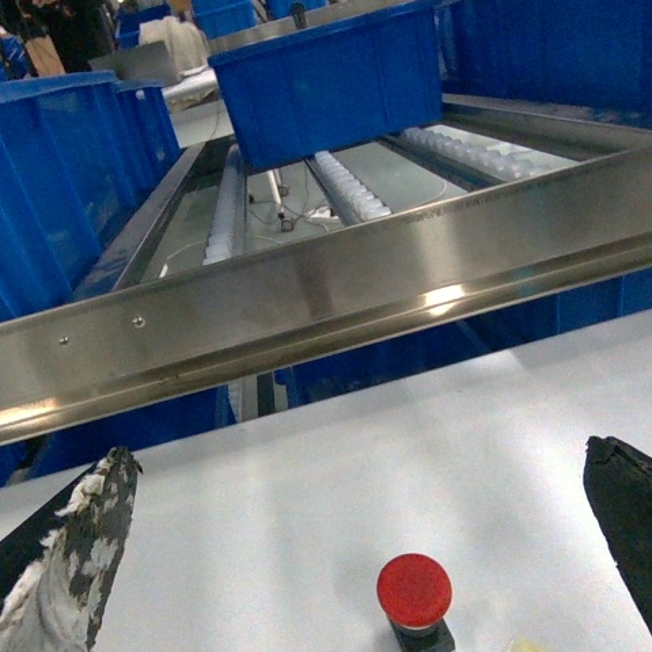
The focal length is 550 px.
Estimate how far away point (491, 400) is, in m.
0.474
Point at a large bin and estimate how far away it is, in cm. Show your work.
Pixel: (353, 80)
Edge pixels: (229, 115), (437, 55)
Size in pixels = √((437 - 229)² + (115 - 55)²) = 216 px
Physical size ≈ 32.3 cm
Depth = focal length · physical size / size in pixels = 550 · 32.3 / 216 = 82.2 cm
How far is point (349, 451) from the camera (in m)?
0.462
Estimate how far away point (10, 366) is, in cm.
40.3
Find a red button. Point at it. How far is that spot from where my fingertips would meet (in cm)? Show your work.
Where the fingertips would meet: at (364, 461), depth ≈ 10.0 cm
Red button: at (414, 587), depth ≈ 28.0 cm
Forward = object depth - fingertip depth = 28.0 - 10.0 = 18.0 cm
Right of the fingertips ≈ 4.2 cm
Down from the fingertips ≈ 10.6 cm
Distance = √(forward² + right² + down²) = √(18.0² + 4.2² + 10.6²) = 21.3 cm
